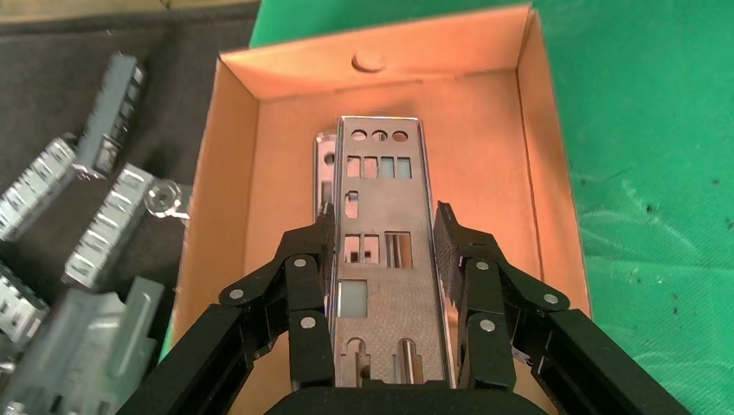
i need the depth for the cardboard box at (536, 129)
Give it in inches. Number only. 8.7
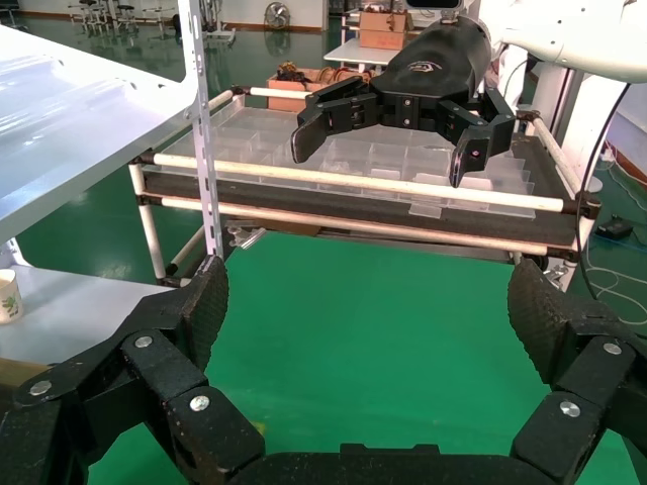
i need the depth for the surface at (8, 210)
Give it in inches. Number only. 15.6
